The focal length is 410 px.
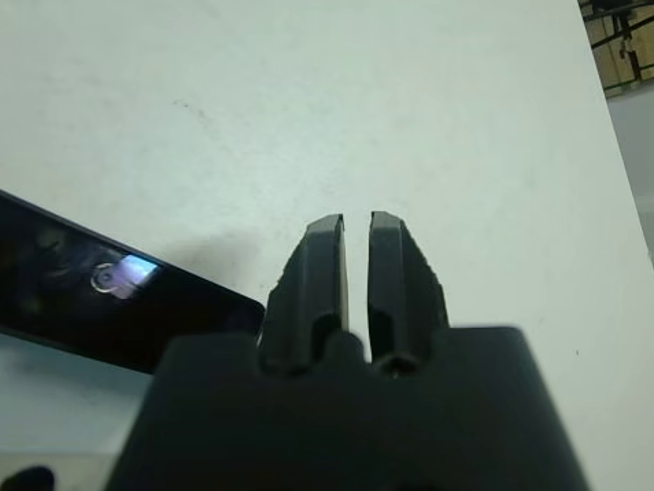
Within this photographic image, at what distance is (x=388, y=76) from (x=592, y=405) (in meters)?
0.32

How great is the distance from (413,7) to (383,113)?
6.7 cm

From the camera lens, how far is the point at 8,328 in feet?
0.32

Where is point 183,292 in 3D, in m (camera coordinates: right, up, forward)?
(-0.040, -0.013, 0.118)

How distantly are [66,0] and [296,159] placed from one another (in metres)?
0.08

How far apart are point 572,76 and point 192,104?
1.123 ft

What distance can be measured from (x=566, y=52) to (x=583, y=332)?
0.24 m

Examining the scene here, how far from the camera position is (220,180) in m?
0.14

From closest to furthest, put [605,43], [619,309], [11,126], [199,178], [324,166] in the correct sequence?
[11,126] < [199,178] < [324,166] < [619,309] < [605,43]

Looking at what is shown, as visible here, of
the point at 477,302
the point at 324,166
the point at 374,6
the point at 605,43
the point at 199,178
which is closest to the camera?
the point at 199,178

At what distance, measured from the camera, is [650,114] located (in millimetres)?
1947

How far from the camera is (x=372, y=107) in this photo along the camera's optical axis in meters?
0.18

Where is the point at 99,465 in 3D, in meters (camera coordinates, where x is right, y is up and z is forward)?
(-0.061, -0.059, 0.113)

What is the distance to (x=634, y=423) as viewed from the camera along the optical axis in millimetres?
386

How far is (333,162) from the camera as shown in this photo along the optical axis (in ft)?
0.56

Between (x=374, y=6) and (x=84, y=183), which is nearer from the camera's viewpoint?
(x=84, y=183)

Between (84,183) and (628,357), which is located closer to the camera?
(84,183)

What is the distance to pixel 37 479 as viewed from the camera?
10.3cm

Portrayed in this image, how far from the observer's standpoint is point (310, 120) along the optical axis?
16.3cm

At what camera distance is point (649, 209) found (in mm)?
2162

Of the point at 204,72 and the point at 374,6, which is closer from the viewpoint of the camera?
the point at 204,72

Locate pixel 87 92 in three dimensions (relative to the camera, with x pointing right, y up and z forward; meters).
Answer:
(-0.067, 0.043, 0.117)

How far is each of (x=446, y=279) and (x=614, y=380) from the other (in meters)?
0.27
